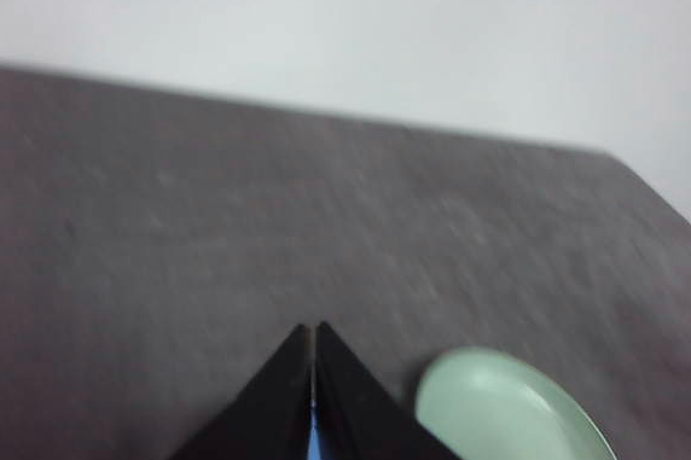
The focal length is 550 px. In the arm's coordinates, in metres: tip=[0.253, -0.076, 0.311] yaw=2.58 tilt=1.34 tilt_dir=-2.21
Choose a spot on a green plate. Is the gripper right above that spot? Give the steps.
Green plate: pixel (510, 431)
Going straight down, the gripper lands: below the picture
Gap right in the picture ≈ 0.276 m
Gap up in the picture ≈ 0.213 m
Picture right, in the arm's axes = (cos(yaw), sin(yaw)) = (cos(2.58), sin(2.58)) = (-0.846, 0.533)
Picture up, in the arm's axes = (-sin(yaw), cos(yaw)) = (-0.533, -0.846)
Move = gap right * picture right + gap up * picture up = 0.276 * (-0.846, 0.533) + 0.213 * (-0.533, -0.846) = (-0.347, -0.033) m
Target = tip + move = (0.253, -0.076) + (-0.347, -0.033) = (-0.094, -0.109) m
Length of the move = sqrt((-0.347)^2 + (-0.033)^2) = 0.349 m
Lined up (within 0.02 m)? 0.349 >= 0.02, so no
